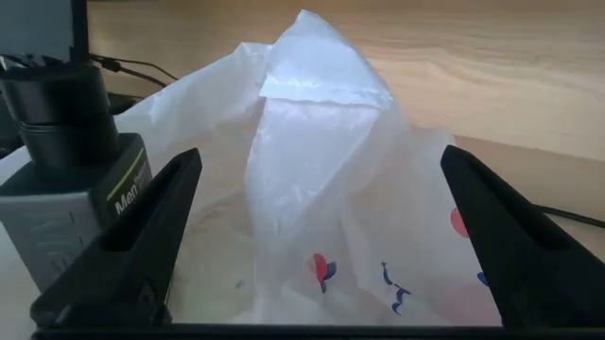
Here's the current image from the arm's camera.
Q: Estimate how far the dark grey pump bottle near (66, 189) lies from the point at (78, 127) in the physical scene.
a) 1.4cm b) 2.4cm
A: b) 2.4cm
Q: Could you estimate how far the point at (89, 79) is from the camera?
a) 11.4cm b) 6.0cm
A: a) 11.4cm
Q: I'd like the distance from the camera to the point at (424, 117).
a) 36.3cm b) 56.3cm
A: a) 36.3cm
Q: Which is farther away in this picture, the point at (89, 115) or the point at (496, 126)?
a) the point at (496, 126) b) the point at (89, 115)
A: a) the point at (496, 126)
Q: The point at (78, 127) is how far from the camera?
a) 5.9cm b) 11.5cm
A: b) 11.5cm
